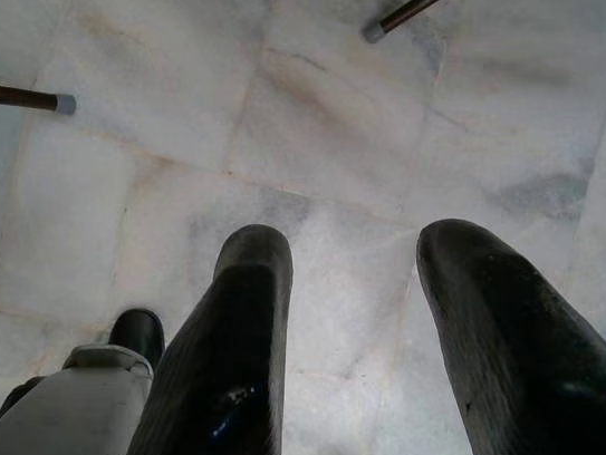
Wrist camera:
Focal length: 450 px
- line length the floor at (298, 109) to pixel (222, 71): 12.4 cm
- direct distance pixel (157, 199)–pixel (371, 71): 37.9 cm
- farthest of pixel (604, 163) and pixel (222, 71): pixel (604, 163)
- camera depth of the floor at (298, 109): 67.7 cm
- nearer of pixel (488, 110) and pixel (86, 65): pixel (86, 65)
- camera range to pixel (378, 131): 70.4 cm
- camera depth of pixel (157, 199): 62.2 cm
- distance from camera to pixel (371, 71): 70.8 cm
